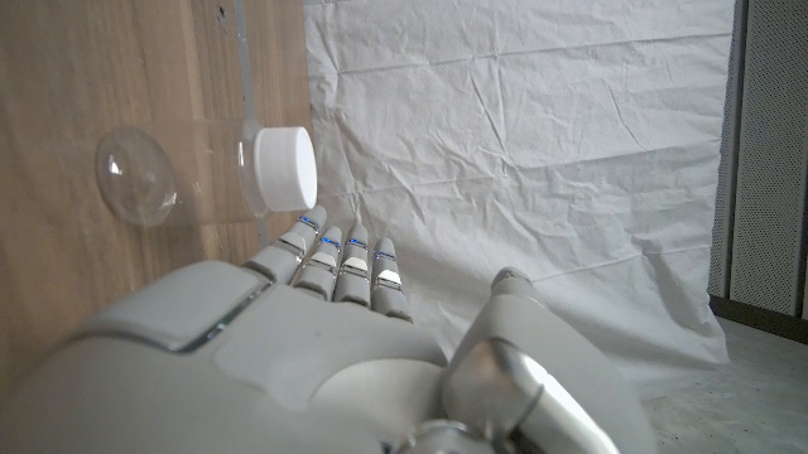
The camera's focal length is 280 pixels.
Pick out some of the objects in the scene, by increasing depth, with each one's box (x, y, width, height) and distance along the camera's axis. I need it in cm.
clear bottle: [96, 120, 221, 107]; 11.9 cm
white cloth: [306, 0, 428, 395]; 54.2 cm
gray perforated panel: [707, 0, 39, 298]; 119.2 cm

